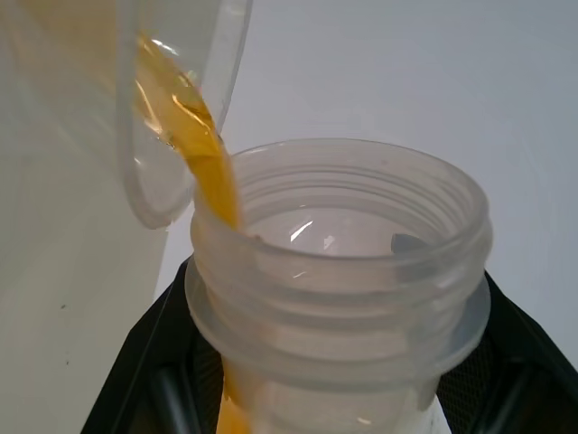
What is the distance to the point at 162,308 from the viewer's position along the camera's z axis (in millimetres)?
69

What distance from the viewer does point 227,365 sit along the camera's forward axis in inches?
2.77

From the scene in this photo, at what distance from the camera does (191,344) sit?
6.5 cm

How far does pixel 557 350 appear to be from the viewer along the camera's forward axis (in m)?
0.068

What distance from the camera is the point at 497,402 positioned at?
0.219ft

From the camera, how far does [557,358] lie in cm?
6.6
